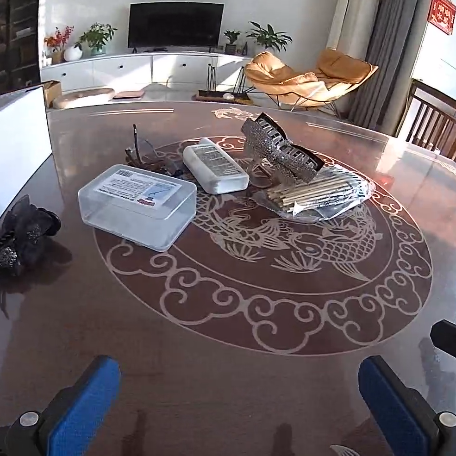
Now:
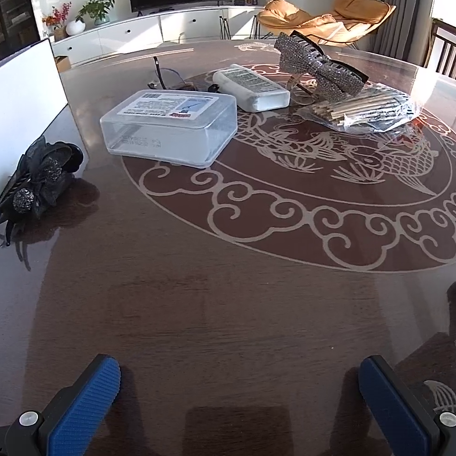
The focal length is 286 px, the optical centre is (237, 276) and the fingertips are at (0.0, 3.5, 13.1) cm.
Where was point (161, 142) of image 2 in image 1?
[128, 223]
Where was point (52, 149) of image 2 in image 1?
[35, 215]
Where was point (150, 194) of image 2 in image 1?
[115, 271]
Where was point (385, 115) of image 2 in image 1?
[335, 200]
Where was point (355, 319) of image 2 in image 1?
[273, 393]
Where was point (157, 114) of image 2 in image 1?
[127, 197]
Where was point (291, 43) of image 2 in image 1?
[256, 128]
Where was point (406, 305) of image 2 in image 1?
[319, 384]
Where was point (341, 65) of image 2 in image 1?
[300, 150]
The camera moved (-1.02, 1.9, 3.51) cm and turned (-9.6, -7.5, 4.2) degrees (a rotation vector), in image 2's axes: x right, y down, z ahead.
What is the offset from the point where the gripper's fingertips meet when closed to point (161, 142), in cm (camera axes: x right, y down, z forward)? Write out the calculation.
In image 1: (128, 223)
Lens distortion: too large to triangulate
Depth ≈ 16.6 cm
Right of the camera ≈ -4.9 cm
Down from the camera ≈ -8.7 cm
Offset = (right, down, depth) − fingertips = (-4.9, -8.7, 16.6) − (0.0, 3.5, 13.1) = (-4.9, -12.2, 3.5) cm
Is that point where the fingertips would close? no
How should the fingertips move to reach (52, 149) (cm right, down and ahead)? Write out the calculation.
In image 1: (35, 215)
Lens distortion: too large to triangulate
Depth ≈ 14.9 cm
Right of the camera ≈ -12.5 cm
Down from the camera ≈ -8.6 cm
Offset = (right, down, depth) − fingertips = (-12.5, -8.6, 14.9) − (0.0, 3.5, 13.1) = (-12.5, -12.1, 1.8) cm
Is that point where the fingertips would close? no
